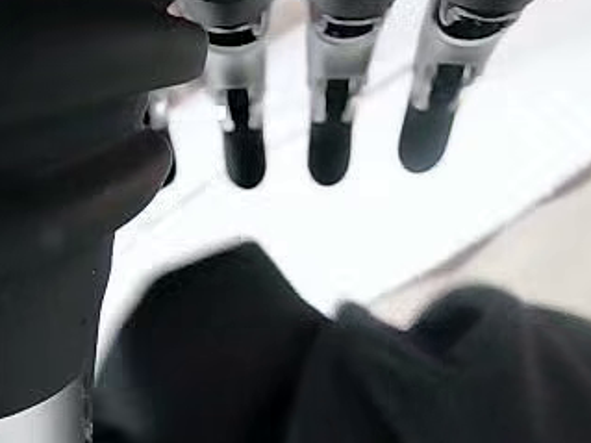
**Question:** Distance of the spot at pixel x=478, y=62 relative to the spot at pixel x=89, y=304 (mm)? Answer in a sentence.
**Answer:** The distance from the spot at pixel x=89, y=304 to the spot at pixel x=478, y=62 is 126 mm.

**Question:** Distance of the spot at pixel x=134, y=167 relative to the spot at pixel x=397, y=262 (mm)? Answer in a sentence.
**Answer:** The distance from the spot at pixel x=397, y=262 to the spot at pixel x=134, y=167 is 368 mm.

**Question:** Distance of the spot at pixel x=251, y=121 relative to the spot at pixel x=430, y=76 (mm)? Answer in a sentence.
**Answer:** The distance from the spot at pixel x=430, y=76 to the spot at pixel x=251, y=121 is 49 mm.

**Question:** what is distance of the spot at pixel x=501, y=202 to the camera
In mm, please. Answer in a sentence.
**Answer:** The camera sees the spot at pixel x=501, y=202 at a depth of 419 mm.

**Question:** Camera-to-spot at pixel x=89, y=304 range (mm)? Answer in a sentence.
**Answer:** As far as I can tell, the spot at pixel x=89, y=304 is 65 mm from the camera.

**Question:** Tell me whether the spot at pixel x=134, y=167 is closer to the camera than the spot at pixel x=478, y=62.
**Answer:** Yes.

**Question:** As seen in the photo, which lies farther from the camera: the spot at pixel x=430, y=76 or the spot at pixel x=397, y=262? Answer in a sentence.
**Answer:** Between the spot at pixel x=430, y=76 and the spot at pixel x=397, y=262, the one lying at greater depth is the spot at pixel x=397, y=262.

